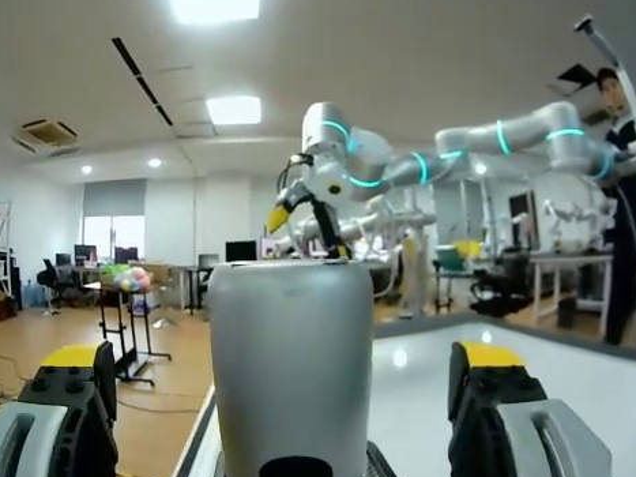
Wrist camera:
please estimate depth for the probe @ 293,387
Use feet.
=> 0.2
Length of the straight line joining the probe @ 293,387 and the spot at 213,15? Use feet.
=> 7.2
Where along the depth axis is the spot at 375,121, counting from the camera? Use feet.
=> 11.7
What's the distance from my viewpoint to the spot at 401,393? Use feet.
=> 1.2
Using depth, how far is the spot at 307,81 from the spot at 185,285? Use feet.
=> 12.2
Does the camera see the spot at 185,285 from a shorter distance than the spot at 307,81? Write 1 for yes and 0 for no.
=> 0
